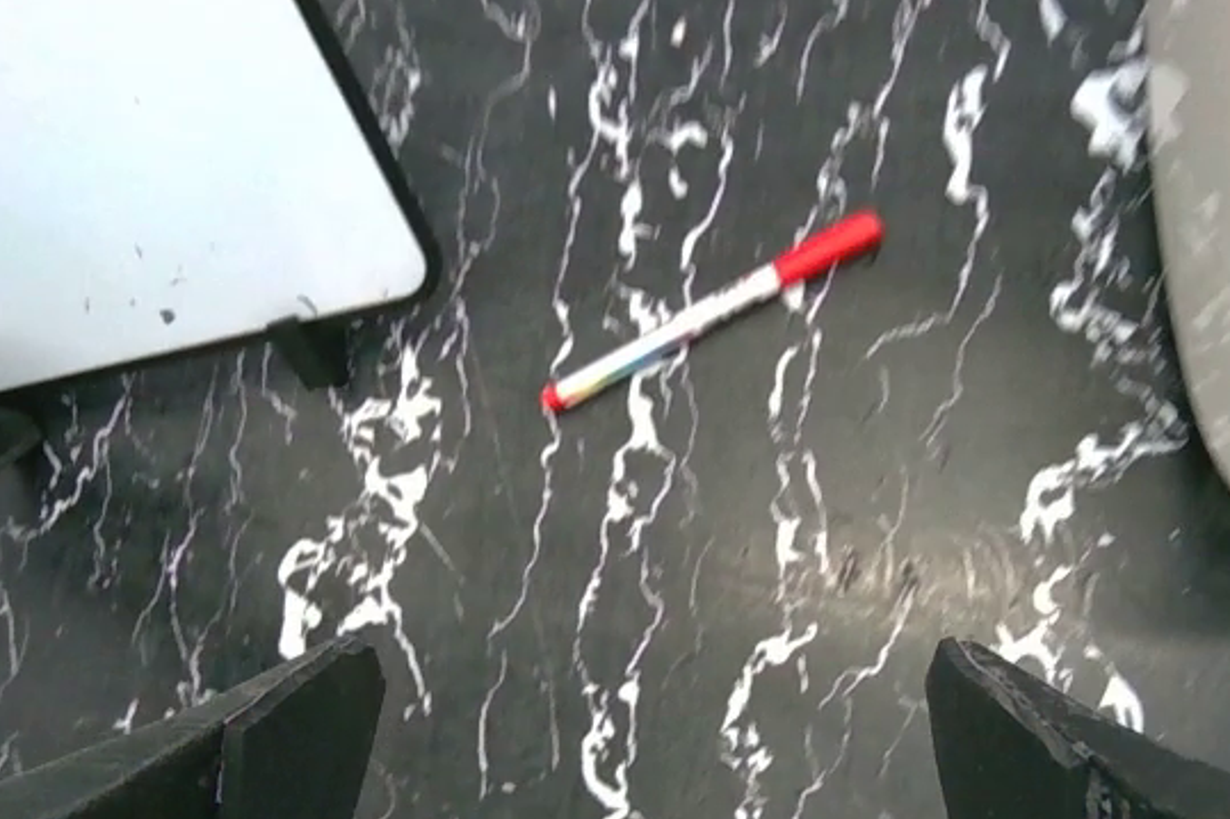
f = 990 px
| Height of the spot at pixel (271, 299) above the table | 5 centimeters |
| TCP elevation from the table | 21 centimeters |
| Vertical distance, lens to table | 35 centimeters |
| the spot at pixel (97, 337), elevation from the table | 5 centimeters |
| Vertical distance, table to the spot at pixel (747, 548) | 0 centimeters |
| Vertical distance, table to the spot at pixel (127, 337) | 5 centimeters |
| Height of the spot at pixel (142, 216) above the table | 9 centimeters |
